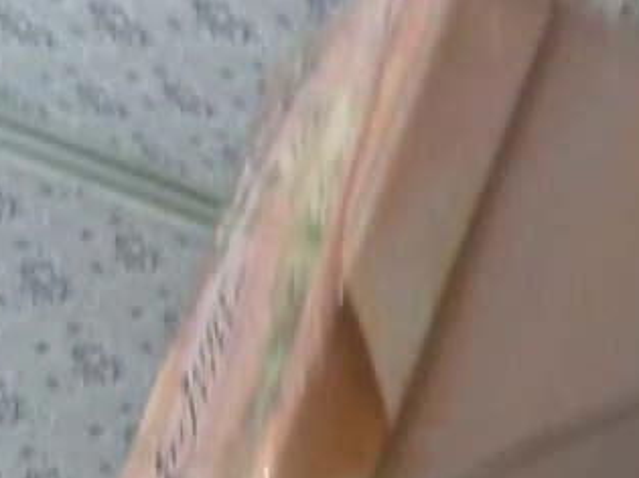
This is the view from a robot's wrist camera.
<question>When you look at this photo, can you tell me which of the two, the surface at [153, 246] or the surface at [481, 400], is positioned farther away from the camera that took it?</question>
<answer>the surface at [153, 246]</answer>
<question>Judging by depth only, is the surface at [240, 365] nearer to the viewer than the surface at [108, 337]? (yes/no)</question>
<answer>yes</answer>
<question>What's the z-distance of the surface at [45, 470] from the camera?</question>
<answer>70.1 centimeters</answer>
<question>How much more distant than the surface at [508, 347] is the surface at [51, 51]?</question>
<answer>58.1 centimeters</answer>
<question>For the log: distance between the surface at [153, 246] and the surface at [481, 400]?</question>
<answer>72.4 centimeters</answer>
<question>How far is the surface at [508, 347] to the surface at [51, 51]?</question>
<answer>64.8 centimeters</answer>
